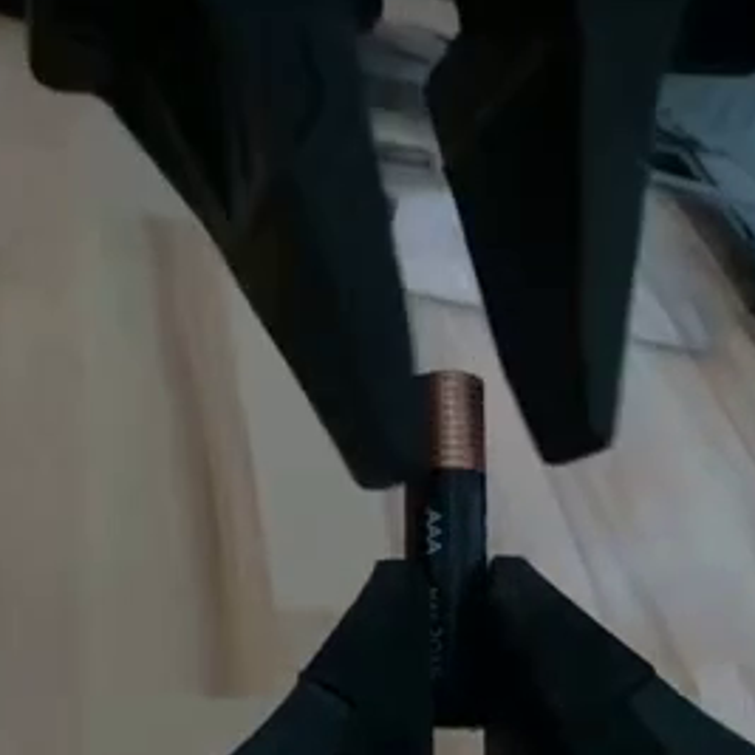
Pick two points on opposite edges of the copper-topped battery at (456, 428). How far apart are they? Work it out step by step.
Physical span ≈ 1.2 cm
Endpoints: (453, 370), (458, 466)
Span in the image = √((458 − 453)² + (466 − 370)²) = 96 px
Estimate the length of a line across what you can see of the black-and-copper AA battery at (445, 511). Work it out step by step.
Physical span ≈ 4.1 cm
Endpoints: (442, 371), (450, 725)
Span in the image = √((450 − 442)² + (725 − 371)²) = 354 px
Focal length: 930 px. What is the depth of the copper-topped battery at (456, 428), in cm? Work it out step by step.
Depth = focal length × physical span / span in the image = 930 × 1.2 / 96 = 11.6 cm
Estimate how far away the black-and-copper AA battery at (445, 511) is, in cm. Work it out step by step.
Depth = focal length × physical span / span in the image = 930 × 4.1 / 354 = 10.8 cm
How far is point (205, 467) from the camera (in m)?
0.283
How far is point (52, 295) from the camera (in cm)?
30.8
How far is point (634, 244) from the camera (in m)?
0.113
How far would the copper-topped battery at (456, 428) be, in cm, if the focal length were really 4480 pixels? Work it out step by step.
Depth = focal length × physical span / span in the image = 4480 × 1.2 / 96 = 56.0 cm
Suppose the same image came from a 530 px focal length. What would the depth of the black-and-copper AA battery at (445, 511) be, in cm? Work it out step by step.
Depth = focal length × physical span / span in the image = 530 × 4.1 / 354 = 6.1 cm
